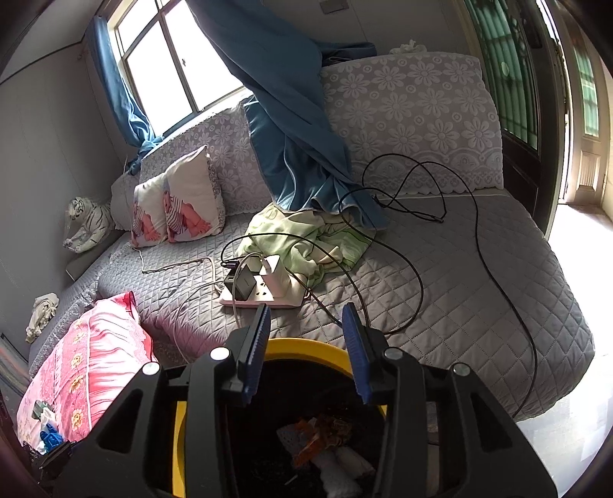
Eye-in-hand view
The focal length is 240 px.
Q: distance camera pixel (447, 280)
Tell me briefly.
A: About 0.372 meters.
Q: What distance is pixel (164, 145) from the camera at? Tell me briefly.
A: 1.118 meters or so.
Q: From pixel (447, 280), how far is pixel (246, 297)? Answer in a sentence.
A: That's roughly 0.392 meters.
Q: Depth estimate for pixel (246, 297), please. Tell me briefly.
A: 0.463 meters, roughly.
